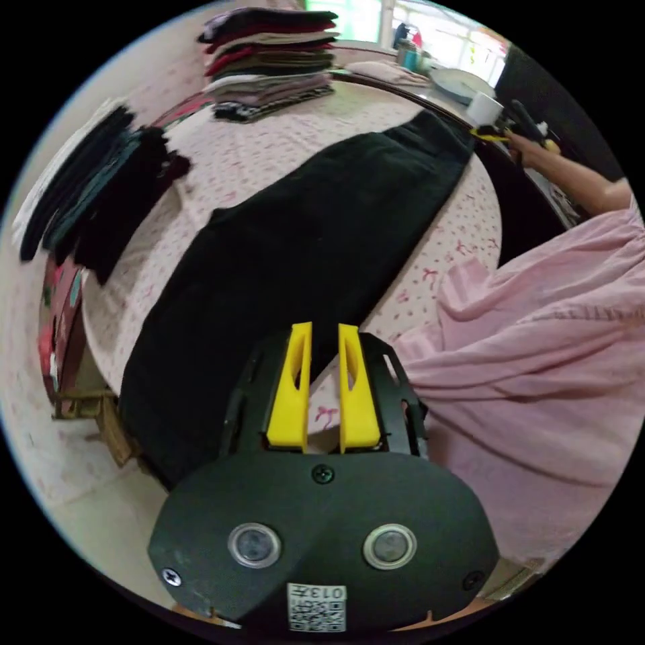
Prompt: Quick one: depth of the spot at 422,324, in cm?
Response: around 29.6 centimetres

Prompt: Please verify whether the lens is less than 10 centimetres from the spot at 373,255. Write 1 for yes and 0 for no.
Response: 0

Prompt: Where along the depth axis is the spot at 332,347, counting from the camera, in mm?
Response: around 281 millimetres

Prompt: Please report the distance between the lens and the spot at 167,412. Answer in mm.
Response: around 245 millimetres

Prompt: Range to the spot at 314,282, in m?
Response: around 0.284 metres

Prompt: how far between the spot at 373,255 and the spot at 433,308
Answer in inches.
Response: around 5.4 inches

